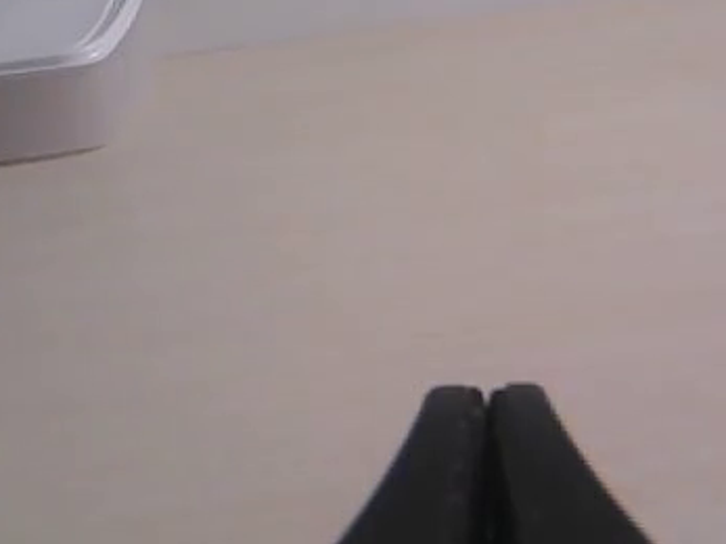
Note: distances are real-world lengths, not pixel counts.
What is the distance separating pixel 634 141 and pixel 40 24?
36.2cm

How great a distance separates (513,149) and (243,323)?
179mm

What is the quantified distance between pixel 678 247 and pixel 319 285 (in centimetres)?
16.2

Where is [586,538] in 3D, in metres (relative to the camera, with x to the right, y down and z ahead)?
(0.018, 0.021, 0.084)

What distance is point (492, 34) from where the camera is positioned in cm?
66.6

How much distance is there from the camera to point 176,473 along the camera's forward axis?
390 millimetres

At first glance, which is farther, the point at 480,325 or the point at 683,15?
the point at 683,15

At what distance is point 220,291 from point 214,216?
65 millimetres

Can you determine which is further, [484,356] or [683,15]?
[683,15]

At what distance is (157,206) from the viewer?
1.790 feet

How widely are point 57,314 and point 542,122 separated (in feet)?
0.87

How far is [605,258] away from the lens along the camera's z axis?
1.484 ft

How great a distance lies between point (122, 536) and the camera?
1.215 feet

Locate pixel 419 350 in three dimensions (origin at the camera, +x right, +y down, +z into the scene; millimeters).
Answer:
(23, 32, 422)

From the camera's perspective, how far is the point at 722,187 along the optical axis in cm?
48.4

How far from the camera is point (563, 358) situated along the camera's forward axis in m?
0.40

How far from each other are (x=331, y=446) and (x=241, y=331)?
3.27 inches

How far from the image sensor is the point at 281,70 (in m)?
0.67

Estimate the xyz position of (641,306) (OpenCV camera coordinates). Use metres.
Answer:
(0.115, 0.015, 0.422)

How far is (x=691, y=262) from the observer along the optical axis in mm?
441

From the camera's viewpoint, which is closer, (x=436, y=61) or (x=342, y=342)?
(x=342, y=342)
